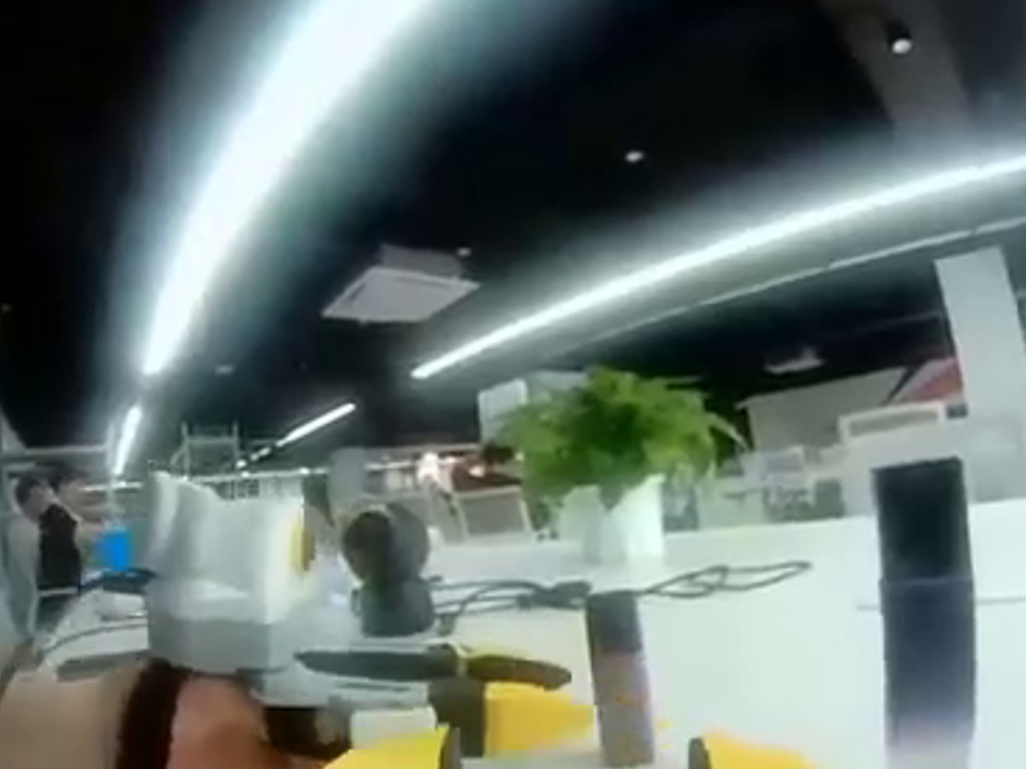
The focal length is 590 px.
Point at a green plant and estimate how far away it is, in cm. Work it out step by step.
Location: (617, 430)
Endpoints: (522, 466), (703, 402)
Size in pixels = √((703 - 522)² + (466 - 402)²) = 192 px
Physical size ≈ 30.4 cm
Depth = focal length · physical size / size in pixels = 590 · 30.4 / 192 = 93.4 cm
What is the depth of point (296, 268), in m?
3.429
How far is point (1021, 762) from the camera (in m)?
0.155
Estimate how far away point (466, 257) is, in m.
3.761
